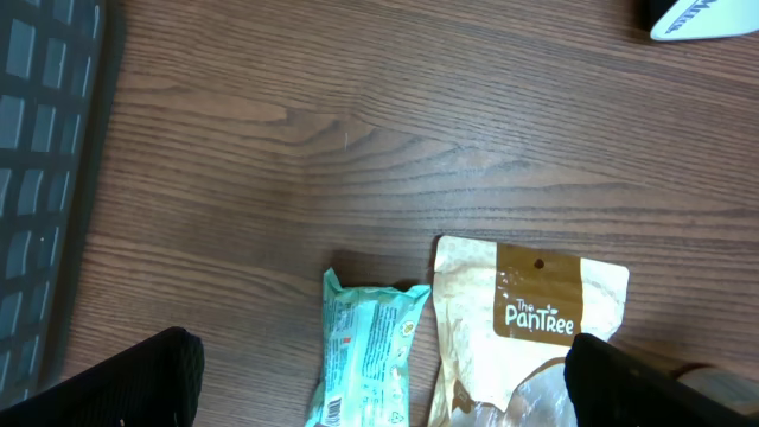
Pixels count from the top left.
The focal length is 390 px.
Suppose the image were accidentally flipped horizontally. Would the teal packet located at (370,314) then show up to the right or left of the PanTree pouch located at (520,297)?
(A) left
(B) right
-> (B)
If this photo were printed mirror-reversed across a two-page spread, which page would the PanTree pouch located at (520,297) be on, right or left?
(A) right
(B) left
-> (B)
